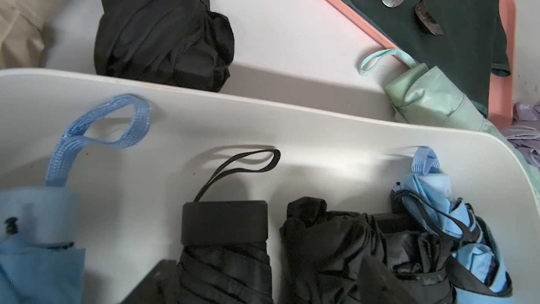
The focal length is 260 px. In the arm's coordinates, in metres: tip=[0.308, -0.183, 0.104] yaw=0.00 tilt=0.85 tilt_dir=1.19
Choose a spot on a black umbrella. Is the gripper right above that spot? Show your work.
Black umbrella: pixel (225, 235)
Going straight down, the gripper lands at: (228, 246)
Gap right in the image: about -0.002 m
Gap up in the image: about 0.005 m
Image right, in the arm's axes = (cos(yaw), sin(yaw)) = (cos(0.00), sin(0.00)) = (1.000, 0.000)
Image up, in the arm's axes = (-sin(yaw), cos(yaw)) = (0.000, 1.000)
Move = gap right * image right + gap up * image up = -0.002 * (1.000, 0.000) + 0.005 * (0.000, 1.000) = (-0.002, 0.005) m
New position = tip + move = (0.308, -0.183) + (-0.002, 0.005) = (0.306, -0.178) m
Length of the move = sqrt((-0.002)^2 + 0.005^2) = 0.005 m
Lined up (within 0.02 m)? 0.005 < 0.02, so yes
